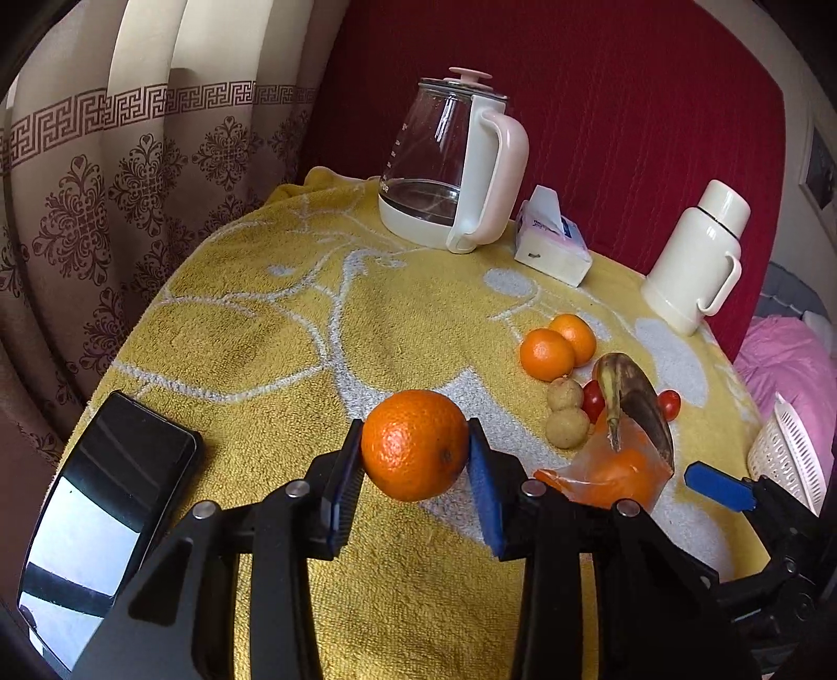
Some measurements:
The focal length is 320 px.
Input: How wide is the orange located at (414,438), for grasping purposes in cm? Tell me briefly.
Output: Around 3.6 centimetres across.
Input: what is distance of the orange located at (414,438) to the camera
Give it in cm. Answer in a sentence.
Output: I'd say 9.6 centimetres.
Input: Report the point-to-point distance between the orange located at (414,438) and the kettle located at (451,178). Give it in cm. Tell me briefly.
Output: Straight line: 29.3 centimetres.
